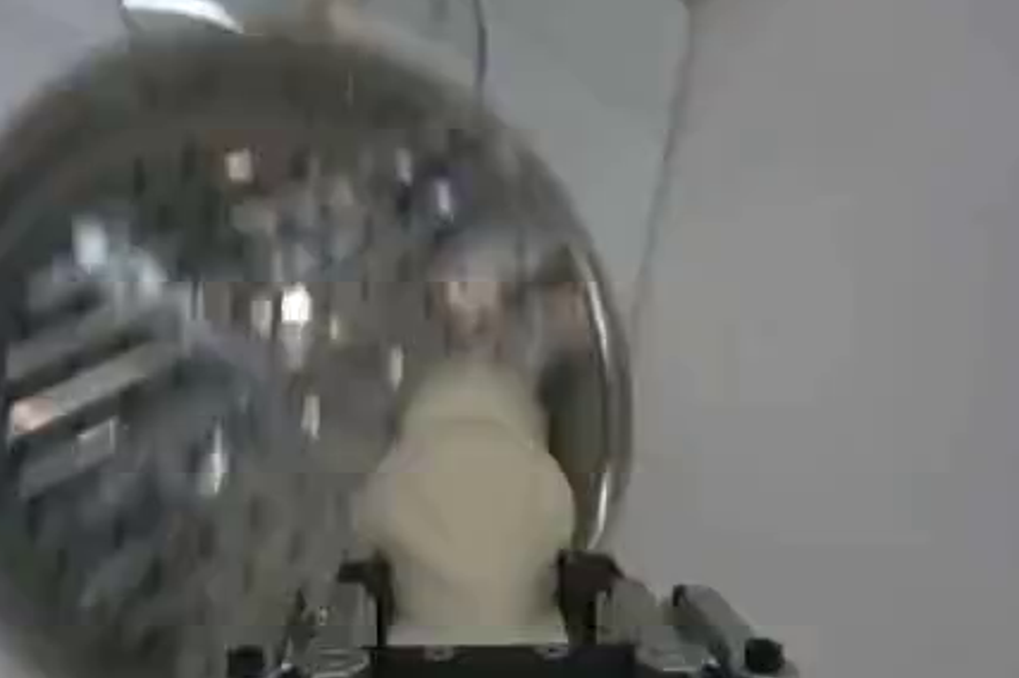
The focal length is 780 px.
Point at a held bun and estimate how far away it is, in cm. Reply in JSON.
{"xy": [466, 512], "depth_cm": 20.4}
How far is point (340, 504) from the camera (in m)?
0.37
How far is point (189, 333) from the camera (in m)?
0.35
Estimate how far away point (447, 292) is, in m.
0.41
